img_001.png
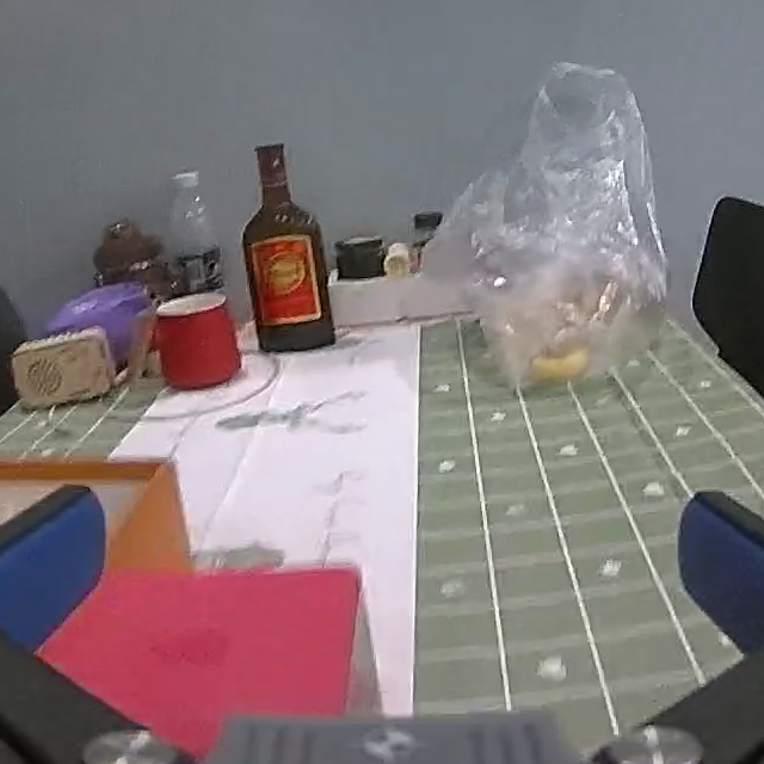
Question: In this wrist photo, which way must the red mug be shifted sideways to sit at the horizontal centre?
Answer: right

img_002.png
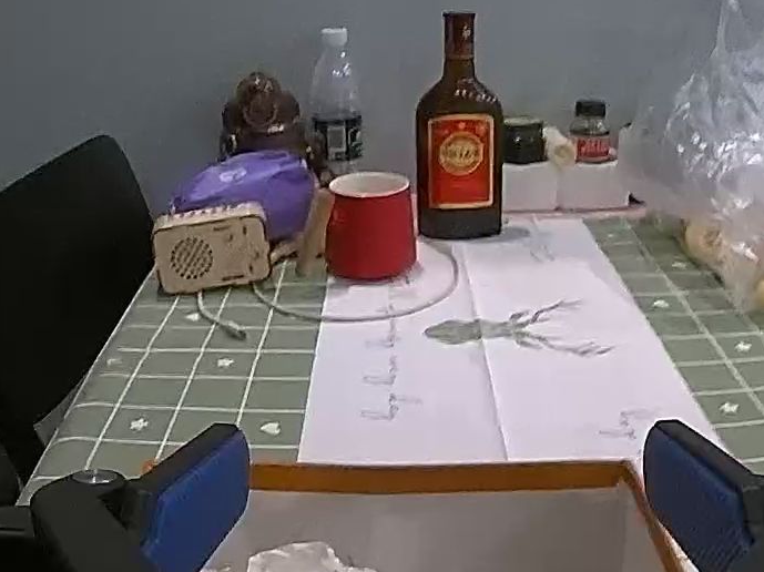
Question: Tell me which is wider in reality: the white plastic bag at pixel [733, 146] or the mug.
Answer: white plastic bag

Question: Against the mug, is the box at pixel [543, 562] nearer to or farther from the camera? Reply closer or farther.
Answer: closer

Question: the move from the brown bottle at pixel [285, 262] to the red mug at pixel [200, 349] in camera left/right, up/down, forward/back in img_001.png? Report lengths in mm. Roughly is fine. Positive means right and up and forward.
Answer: [-85, -97, -98]

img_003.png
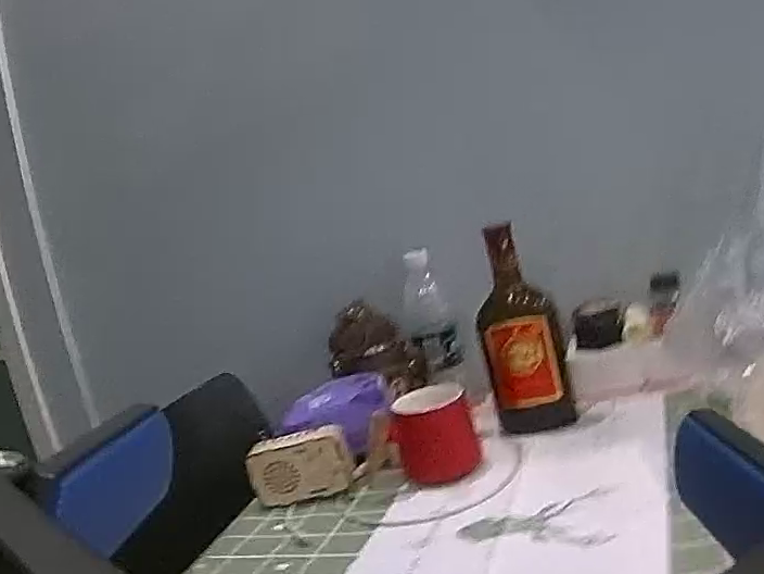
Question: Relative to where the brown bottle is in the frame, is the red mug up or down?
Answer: down

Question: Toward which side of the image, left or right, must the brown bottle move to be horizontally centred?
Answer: left

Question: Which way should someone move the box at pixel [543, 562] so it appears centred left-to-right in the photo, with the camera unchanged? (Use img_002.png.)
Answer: left

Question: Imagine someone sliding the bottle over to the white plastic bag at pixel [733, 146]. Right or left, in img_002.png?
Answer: right

